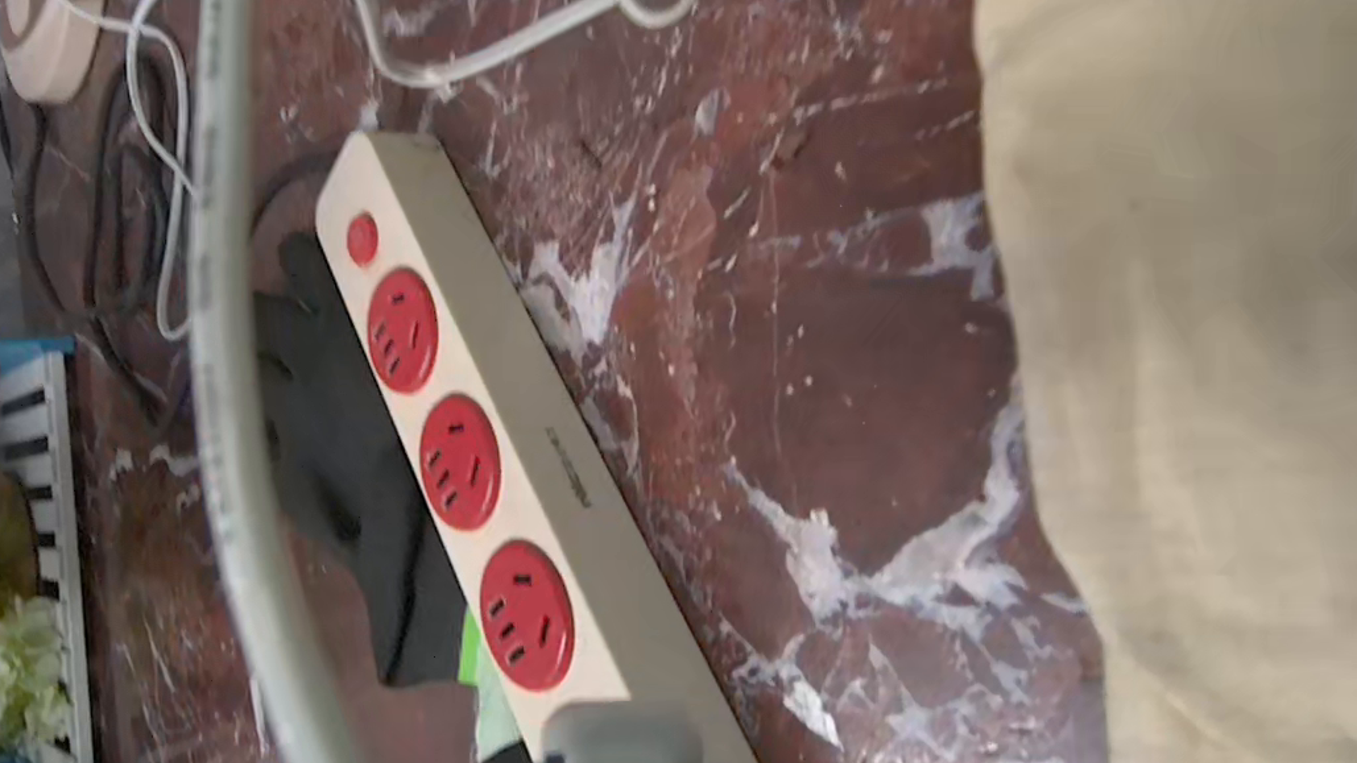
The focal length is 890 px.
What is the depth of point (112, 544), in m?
0.575
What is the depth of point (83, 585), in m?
0.620
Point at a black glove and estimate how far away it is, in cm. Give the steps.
Pixel: (350, 490)
Edges: (272, 294), (426, 680)
Apparent span = √((426 − 272)² + (680 − 294)²) = 416 px
Actual span ≈ 16.0 cm
Distance from the camera = focal length × actual span / apparent span = 890 × 16.0 / 416 = 34.2 cm
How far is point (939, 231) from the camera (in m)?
0.187
